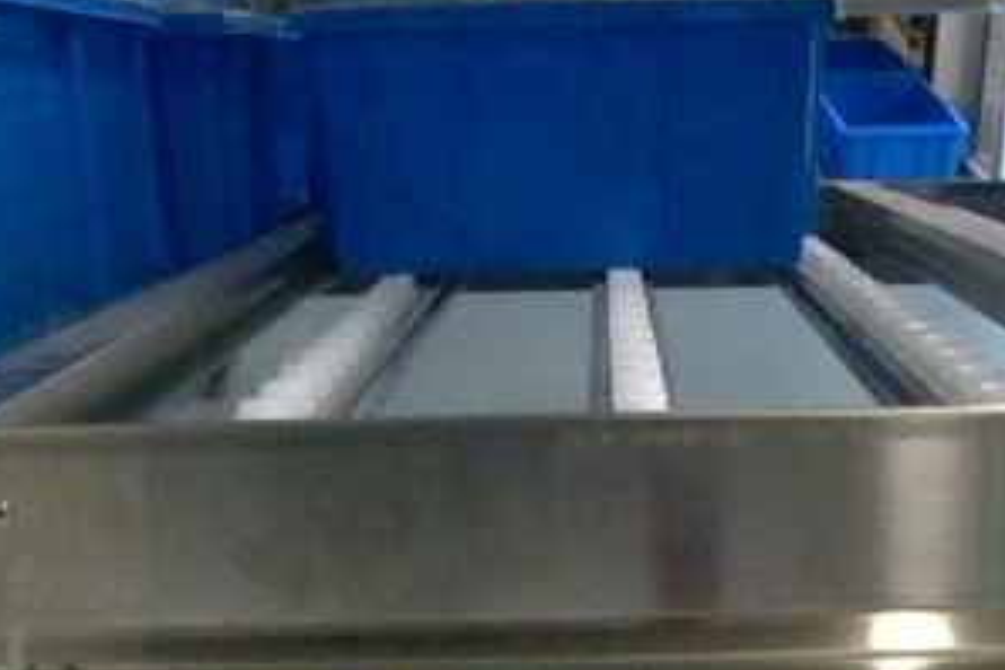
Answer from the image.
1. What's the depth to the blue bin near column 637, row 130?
888mm
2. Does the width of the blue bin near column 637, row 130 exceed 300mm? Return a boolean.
false
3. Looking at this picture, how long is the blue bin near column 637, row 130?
317mm
